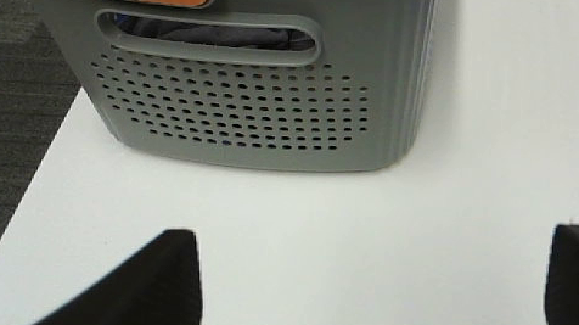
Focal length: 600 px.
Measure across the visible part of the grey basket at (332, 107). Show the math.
Physical size ≈ 21.4 cm
Opposite edges: (37, 9), (432, 9)
Apparent size = 432 - 37 = 395 px
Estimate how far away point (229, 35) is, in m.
0.44
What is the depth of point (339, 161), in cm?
41.6
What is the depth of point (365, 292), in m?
0.38
